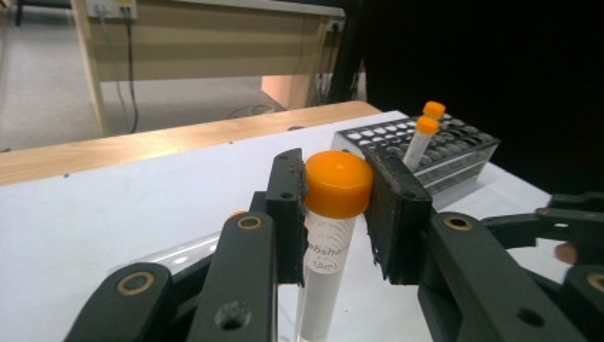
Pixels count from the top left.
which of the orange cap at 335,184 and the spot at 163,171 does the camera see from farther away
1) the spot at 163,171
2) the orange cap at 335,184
1
